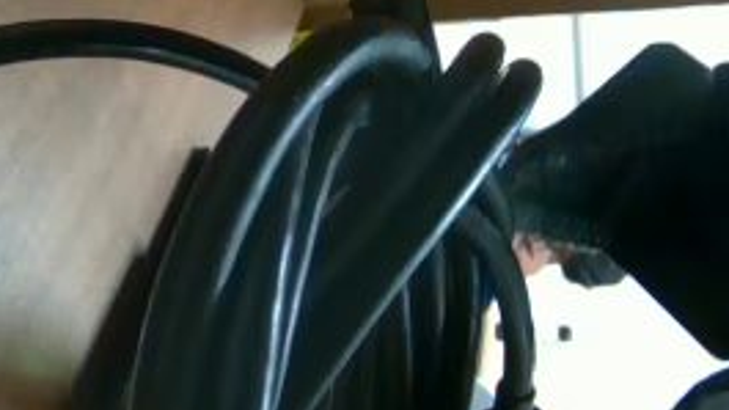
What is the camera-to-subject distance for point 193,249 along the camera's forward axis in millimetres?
76

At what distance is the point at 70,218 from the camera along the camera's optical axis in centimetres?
44.1

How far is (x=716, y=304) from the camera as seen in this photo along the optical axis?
26.8 centimetres

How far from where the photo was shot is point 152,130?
1.771 ft

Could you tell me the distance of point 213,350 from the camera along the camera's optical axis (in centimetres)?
7.3

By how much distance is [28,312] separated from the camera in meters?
0.401

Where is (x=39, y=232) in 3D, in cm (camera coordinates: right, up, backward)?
(-15.7, -1.3, -41.4)

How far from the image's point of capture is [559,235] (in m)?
0.271

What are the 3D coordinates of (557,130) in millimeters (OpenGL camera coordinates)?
(50, 20, -255)

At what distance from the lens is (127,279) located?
0.500 m

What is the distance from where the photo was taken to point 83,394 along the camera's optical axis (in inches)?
17.69

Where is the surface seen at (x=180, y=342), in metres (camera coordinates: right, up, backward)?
(-0.015, -0.011, -0.073)

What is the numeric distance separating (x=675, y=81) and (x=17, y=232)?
28.1cm
